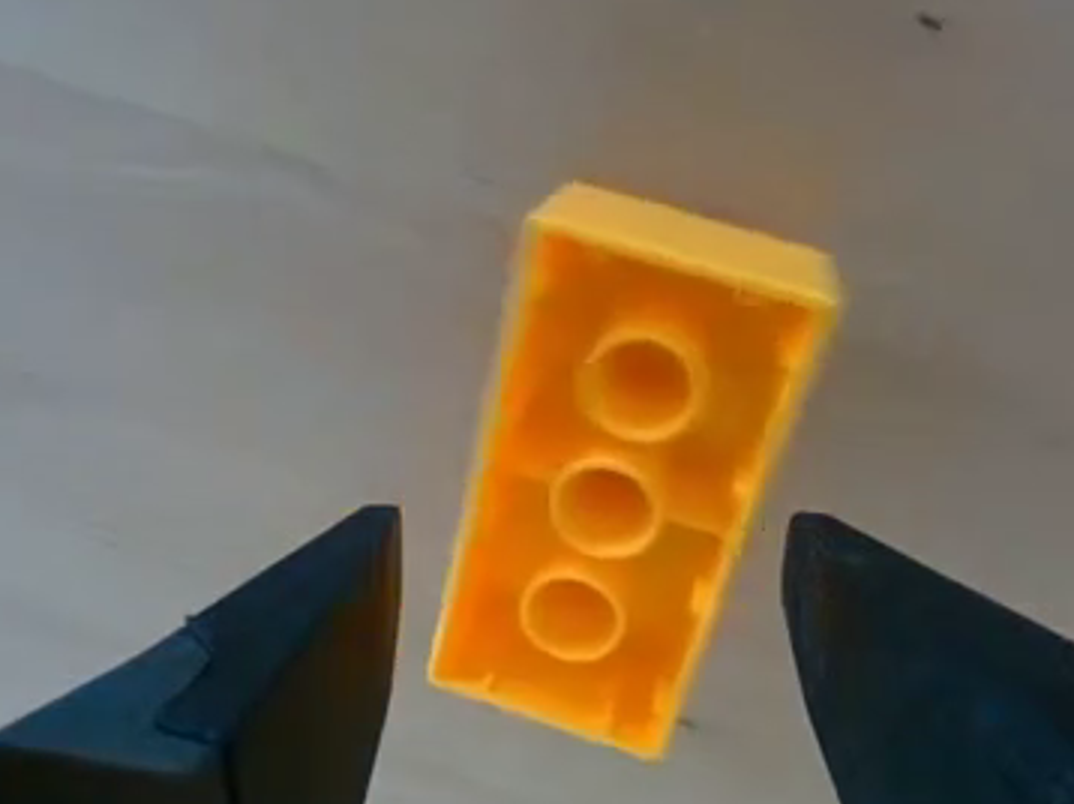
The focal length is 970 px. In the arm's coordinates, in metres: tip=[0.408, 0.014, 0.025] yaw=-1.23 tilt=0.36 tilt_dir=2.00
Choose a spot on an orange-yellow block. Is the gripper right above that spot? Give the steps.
Orange-yellow block: pixel (628, 508)
Spot straight below the gripper: (600, 553)
Offset right in the image: about 0.003 m
Offset up in the image: about 0.009 m
Image right, in the arm's axes = (cos(yaw), sin(yaw)) = (cos(-1.23), sin(-1.23)) = (0.334, -0.942)
Image up, in the arm's axes = (-sin(yaw), cos(yaw)) = (0.942, 0.334)
Move = offset right * image right + offset up * image up = 0.003 * (0.334, -0.942) + 0.009 * (0.942, 0.334) = (0.009, 0.000) m
New position = tip + move = (0.408, 0.014) + (0.009, 0.000) = (0.417, 0.014) m
Length of the move = sqrt(0.009^2 + 0.000^2) = 0.009 m
Lined up (within 0.02 m)? 0.009 < 0.02, so yes
